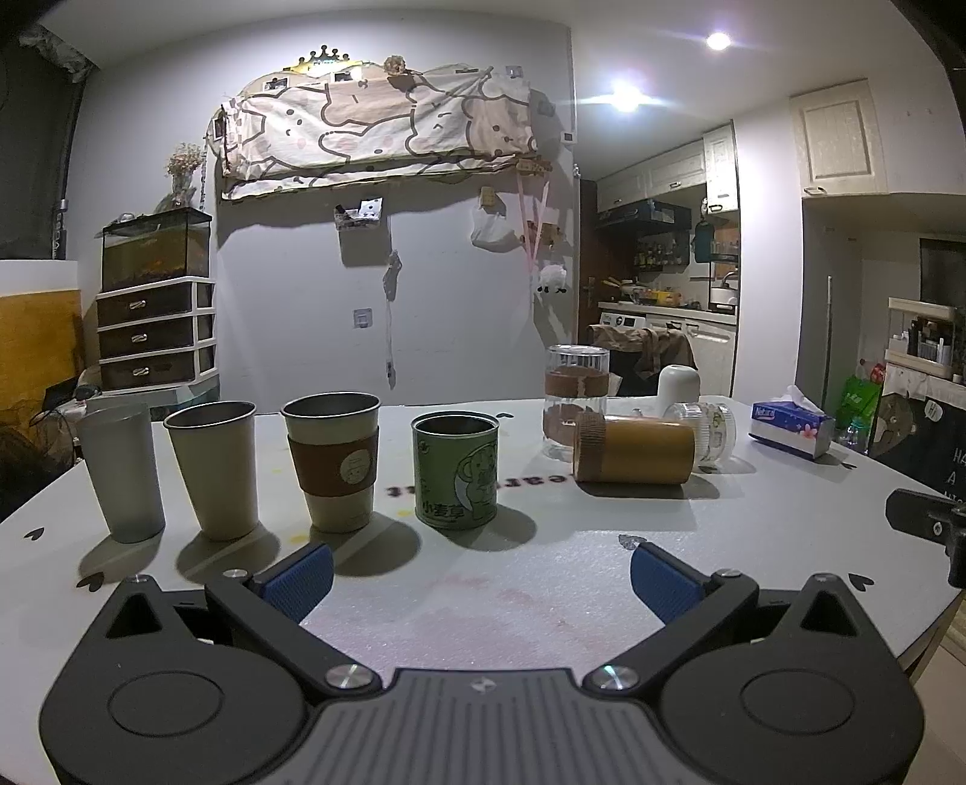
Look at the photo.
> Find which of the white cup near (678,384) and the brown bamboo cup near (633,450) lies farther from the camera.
The white cup
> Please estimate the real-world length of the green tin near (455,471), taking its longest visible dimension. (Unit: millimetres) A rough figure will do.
101 millimetres
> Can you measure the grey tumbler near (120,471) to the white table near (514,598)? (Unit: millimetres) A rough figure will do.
311 millimetres
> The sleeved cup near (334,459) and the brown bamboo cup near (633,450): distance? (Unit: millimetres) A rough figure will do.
257 millimetres
